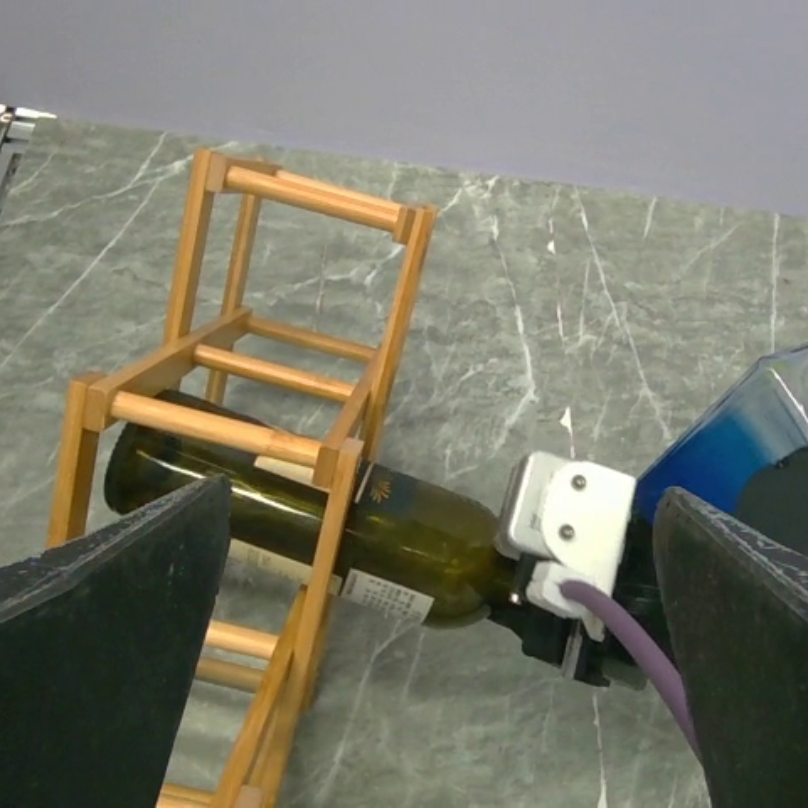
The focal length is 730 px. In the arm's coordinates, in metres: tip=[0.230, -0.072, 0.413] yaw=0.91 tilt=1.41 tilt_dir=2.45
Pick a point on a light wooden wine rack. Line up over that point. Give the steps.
Light wooden wine rack: pixel (108, 399)
Spot straight below the gripper: (332, 721)
Error right in the picture ≈ -0.120 m
Error up in the picture ≈ 0.099 m
Picture right, in the arm's axes = (cos(yaw), sin(yaw)) = (cos(0.91), sin(0.91)) = (0.614, 0.790)
Picture up, in the arm's axes = (-sin(yaw), cos(yaw)) = (-0.790, 0.614)
Move = error right × picture right + error up × picture up = -0.120 × (0.614, 0.790) + 0.099 × (-0.790, 0.614) = (-0.152, -0.034) m
New position = tip + move = (0.230, -0.072) + (-0.152, -0.034) = (0.078, -0.106) m
Length of the move = √((-0.152)² + (-0.034)²) = 0.156 m
Lined up to begin with (within 0.02 m)? 0.156 ≥ 0.02, so no
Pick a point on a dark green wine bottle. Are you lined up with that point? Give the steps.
Dark green wine bottle: pixel (421, 568)
Spot straight below the gripper: (332, 721)
Error right in the picture ≈ 0.029 m
Error up in the picture ≈ 0.053 m
Picture right, in the arm's axes = (cos(yaw), sin(yaw)) = (cos(0.91), sin(0.91)) = (0.614, 0.790)
Picture up, in the arm's axes = (-sin(yaw), cos(yaw)) = (-0.790, 0.614)
Move = error right × picture right + error up × picture up = 0.029 × (0.614, 0.790) + 0.053 × (-0.790, 0.614) = (-0.024, 0.055) m
New position = tip + move = (0.230, -0.072) + (-0.024, 0.055) = (0.206, -0.017) m
Length of the move = √((-0.024)² + 0.055²) = 0.060 m
Lined up (within 0.02 m)? 0.060 ≥ 0.02, so no
